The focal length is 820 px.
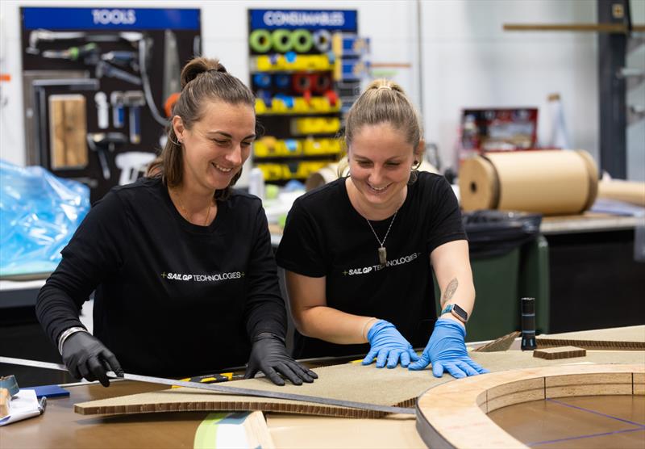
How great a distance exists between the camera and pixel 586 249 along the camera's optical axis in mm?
4426

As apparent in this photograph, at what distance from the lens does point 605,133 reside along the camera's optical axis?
23.6 feet

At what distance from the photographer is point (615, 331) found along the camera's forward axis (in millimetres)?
2217

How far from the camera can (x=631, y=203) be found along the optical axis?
4.91 metres

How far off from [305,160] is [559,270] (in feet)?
8.31

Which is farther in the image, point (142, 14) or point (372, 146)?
point (142, 14)

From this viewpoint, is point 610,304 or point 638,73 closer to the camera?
point 610,304

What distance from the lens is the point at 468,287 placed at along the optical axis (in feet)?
6.75

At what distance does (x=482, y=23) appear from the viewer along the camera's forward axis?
6.94 m

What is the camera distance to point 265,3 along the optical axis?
242 inches

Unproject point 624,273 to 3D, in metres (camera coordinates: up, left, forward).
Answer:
(-0.27, -1.65, 4.48)

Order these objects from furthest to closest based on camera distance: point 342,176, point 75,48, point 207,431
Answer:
point 75,48
point 342,176
point 207,431

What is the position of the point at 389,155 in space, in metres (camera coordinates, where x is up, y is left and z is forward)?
(0.16, -0.15, 1.91)

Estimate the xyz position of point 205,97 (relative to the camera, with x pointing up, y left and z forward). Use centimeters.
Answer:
(29, 27, 189)

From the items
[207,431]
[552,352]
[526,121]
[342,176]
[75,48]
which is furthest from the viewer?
[526,121]

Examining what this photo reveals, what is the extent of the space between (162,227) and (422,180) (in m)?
0.70

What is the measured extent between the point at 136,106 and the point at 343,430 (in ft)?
15.5

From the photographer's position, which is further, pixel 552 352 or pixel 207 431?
pixel 552 352

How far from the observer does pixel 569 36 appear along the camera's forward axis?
724cm

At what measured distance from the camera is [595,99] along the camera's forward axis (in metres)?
7.36

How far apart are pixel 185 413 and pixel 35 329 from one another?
5.38ft

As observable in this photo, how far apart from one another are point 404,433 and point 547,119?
6157 mm

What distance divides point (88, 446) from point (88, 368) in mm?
241
